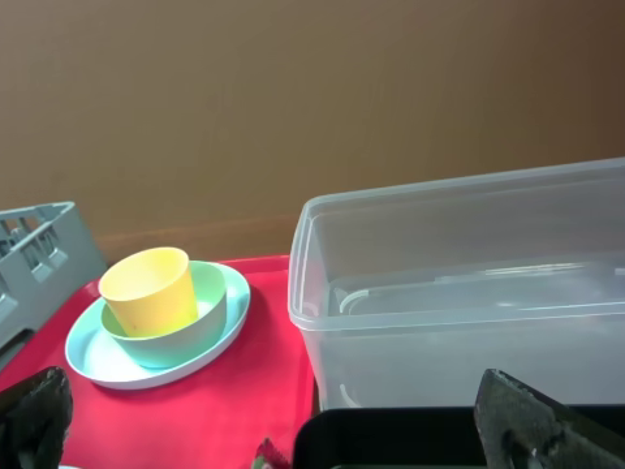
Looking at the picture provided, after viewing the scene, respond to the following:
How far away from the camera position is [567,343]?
232 millimetres

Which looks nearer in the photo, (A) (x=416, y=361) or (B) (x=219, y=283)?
(A) (x=416, y=361)

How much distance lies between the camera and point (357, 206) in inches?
15.46

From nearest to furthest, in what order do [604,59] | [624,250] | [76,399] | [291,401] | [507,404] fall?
[507,404] → [291,401] → [76,399] → [624,250] → [604,59]

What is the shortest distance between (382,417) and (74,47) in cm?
58.9

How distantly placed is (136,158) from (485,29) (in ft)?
1.627

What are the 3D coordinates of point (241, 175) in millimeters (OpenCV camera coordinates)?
(-106, -87, 617)

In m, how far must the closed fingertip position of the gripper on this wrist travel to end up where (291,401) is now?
0.240

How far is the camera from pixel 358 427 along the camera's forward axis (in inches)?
10.15

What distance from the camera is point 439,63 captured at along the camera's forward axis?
54.1cm

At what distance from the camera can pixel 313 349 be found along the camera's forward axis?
0.252 metres

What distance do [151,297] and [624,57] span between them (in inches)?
23.46

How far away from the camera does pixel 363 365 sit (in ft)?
0.828

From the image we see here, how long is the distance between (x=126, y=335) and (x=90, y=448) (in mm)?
89

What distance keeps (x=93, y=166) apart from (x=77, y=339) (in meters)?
0.325

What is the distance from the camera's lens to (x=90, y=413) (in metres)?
0.329

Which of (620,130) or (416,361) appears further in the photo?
(620,130)

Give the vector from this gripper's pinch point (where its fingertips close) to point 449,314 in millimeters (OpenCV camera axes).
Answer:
(83, 9, 141)

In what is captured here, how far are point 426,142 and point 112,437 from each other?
0.499 meters

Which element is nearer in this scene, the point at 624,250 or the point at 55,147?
the point at 624,250

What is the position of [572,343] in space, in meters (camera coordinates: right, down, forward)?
(0.135, 0.057, 0.232)

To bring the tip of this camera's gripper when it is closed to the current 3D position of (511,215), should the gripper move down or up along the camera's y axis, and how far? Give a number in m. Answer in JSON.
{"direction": "up", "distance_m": 0.051}

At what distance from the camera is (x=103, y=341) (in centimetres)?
40.3

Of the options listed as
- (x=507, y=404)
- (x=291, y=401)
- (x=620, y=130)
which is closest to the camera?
(x=507, y=404)

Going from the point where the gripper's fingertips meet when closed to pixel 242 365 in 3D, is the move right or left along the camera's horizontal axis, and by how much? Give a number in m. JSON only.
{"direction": "left", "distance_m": 0.051}

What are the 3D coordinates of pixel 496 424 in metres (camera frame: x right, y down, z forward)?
(0.038, 0.039, 0.090)

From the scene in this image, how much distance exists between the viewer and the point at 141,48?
1.775ft
